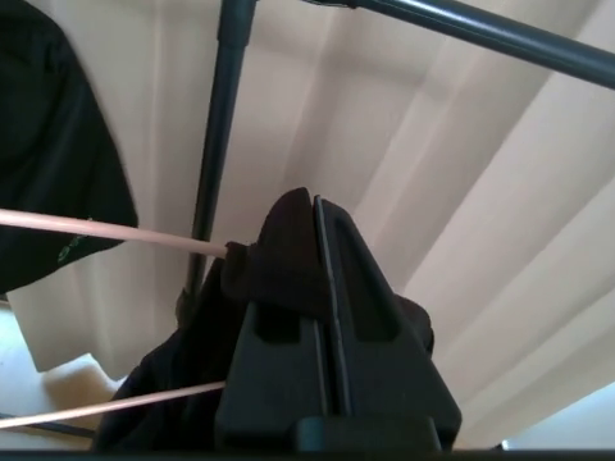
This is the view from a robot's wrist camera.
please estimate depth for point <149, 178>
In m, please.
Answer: It's about 0.732 m away.
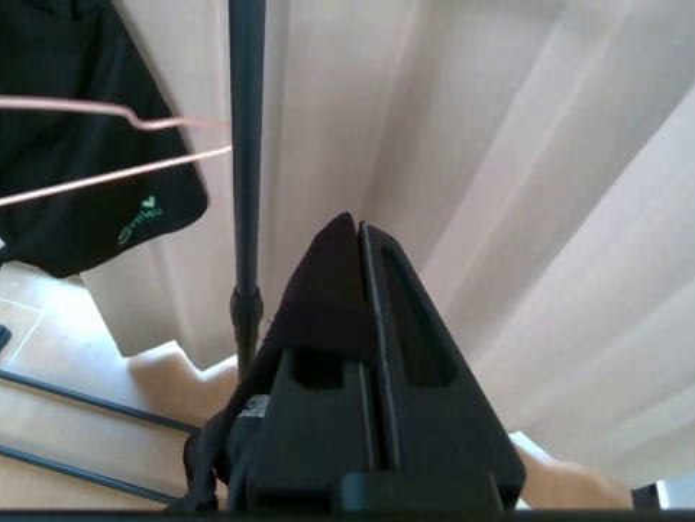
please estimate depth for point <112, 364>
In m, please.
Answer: It's about 1.268 m away.
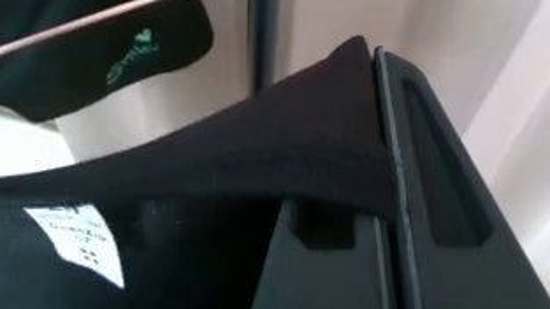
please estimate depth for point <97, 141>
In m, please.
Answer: It's about 1.078 m away.
